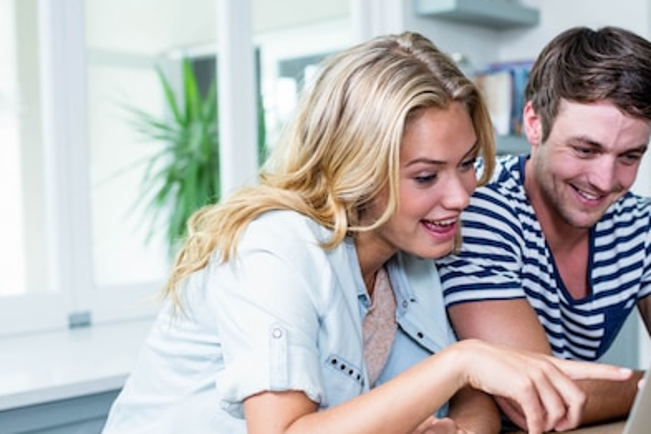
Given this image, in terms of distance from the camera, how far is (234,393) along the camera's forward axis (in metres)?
1.03

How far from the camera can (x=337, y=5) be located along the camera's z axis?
365cm

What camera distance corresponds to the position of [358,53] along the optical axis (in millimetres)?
1253

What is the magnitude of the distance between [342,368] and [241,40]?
2.18 meters

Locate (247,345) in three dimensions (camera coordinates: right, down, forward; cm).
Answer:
(-9, 14, 104)

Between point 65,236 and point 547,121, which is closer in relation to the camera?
point 547,121

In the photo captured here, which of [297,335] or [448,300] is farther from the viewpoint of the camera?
[448,300]

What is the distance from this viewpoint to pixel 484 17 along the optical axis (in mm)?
3762

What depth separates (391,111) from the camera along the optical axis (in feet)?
3.82

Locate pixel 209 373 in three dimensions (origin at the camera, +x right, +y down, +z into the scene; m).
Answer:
(-0.15, 0.20, 1.19)

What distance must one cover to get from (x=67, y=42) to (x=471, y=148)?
5.91ft

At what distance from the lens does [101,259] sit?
2.96 meters

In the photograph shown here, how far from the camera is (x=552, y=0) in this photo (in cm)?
392

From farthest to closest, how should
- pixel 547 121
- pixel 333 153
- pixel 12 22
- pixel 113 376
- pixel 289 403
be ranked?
pixel 12 22
pixel 113 376
pixel 547 121
pixel 333 153
pixel 289 403

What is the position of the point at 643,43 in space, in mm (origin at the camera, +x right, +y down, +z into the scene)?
(497, -271, 1437)

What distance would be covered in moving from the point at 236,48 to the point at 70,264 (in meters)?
0.92

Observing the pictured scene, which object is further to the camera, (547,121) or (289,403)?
(547,121)

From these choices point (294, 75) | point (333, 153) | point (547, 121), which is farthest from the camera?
point (294, 75)

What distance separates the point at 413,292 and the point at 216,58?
209 cm

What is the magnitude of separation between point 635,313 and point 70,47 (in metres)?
2.20

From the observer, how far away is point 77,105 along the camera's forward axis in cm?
276

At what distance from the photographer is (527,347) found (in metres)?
1.30

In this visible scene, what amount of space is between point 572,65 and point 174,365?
2.49ft
